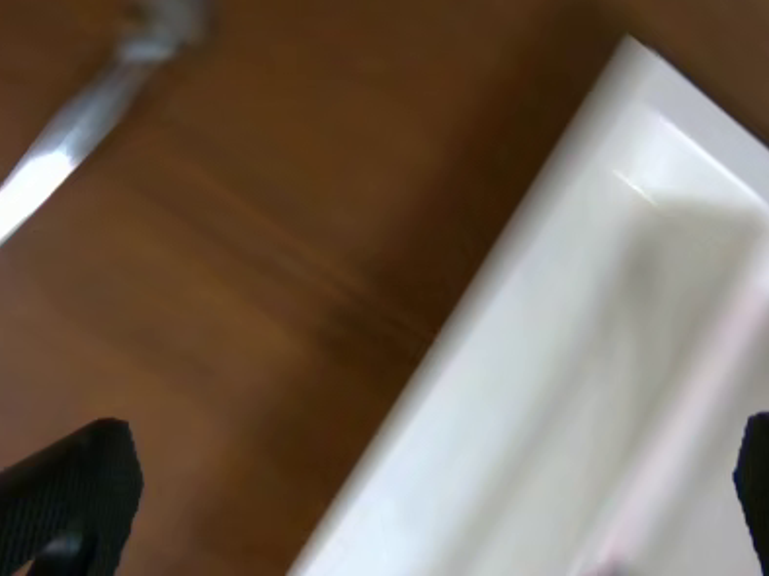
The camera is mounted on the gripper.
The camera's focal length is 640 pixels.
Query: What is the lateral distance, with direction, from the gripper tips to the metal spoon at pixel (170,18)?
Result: 11.4 centimeters left
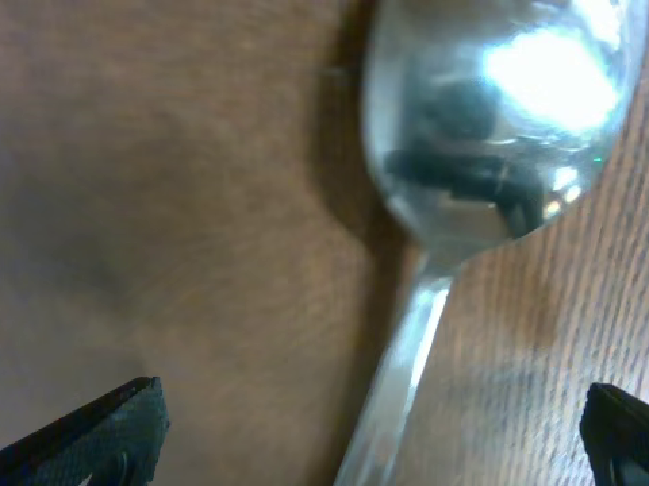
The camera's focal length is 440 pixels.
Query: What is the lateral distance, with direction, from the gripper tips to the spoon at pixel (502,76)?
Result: 2.2 centimeters right
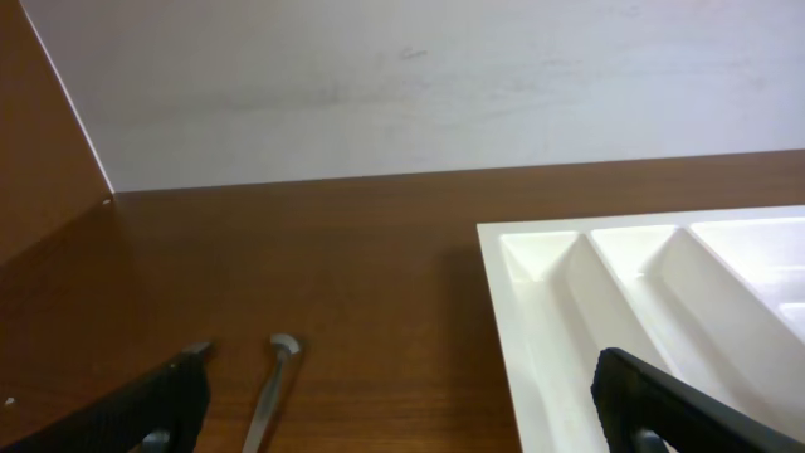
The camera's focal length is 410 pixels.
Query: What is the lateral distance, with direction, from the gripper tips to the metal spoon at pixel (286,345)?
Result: 9.7 centimeters left
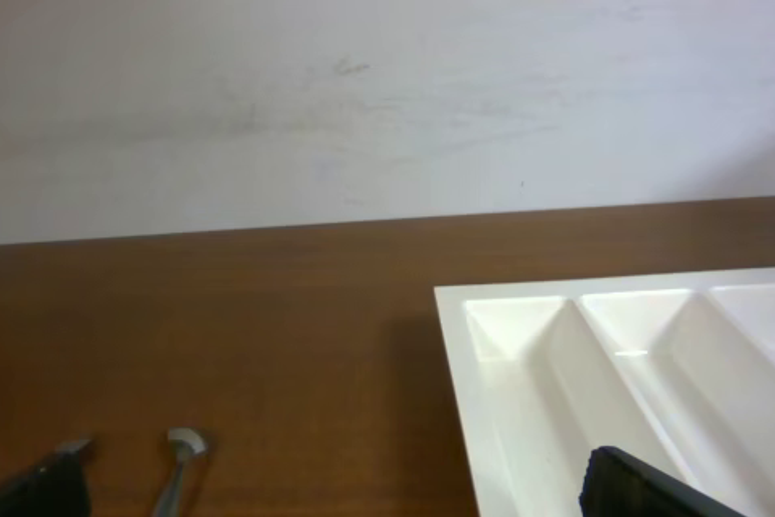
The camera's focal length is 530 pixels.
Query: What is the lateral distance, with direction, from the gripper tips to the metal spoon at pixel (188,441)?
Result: 9.6 centimeters left
